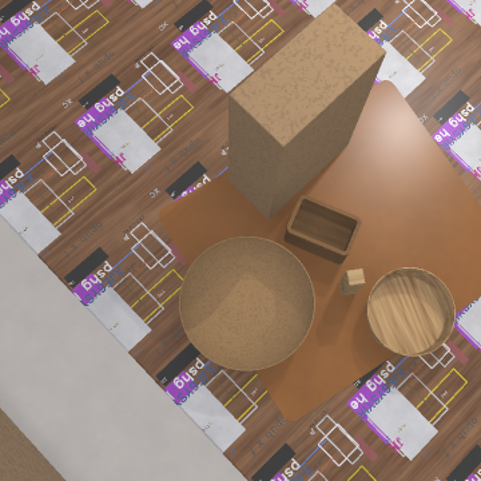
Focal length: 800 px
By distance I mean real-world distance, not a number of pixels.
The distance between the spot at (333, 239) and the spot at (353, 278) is 8.5 cm.
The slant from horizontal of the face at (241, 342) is 23°.
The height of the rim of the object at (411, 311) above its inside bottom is 2.9 cm.
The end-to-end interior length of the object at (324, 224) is 6.8 cm.
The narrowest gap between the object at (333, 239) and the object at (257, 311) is 1.7 cm.
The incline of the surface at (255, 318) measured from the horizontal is 0°.
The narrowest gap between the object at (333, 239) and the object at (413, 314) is 4.5 cm.
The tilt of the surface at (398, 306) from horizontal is 0°.
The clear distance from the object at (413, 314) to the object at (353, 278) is 1.2 cm.
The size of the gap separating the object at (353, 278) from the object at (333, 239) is 2.1 cm.
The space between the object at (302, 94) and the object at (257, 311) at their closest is 3.4 cm.
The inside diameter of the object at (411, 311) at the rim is 9.9 cm.
